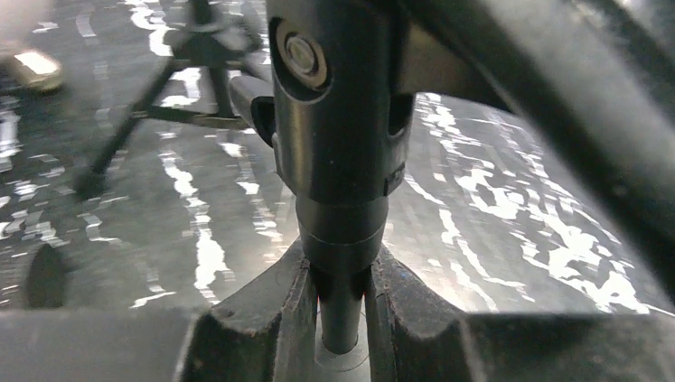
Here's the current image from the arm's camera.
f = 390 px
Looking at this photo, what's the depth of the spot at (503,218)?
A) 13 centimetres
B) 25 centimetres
B
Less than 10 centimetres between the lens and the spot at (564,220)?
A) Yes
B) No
B
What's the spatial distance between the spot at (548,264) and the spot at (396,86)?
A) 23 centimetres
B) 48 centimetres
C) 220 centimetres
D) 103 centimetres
A
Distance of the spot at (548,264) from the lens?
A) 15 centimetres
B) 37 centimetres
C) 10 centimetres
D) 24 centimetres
D
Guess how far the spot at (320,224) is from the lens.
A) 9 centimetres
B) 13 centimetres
A
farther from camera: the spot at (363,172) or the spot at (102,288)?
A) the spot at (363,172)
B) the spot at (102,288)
B
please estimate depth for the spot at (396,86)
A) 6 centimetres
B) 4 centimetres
A
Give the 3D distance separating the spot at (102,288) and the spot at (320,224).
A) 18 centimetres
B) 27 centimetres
A
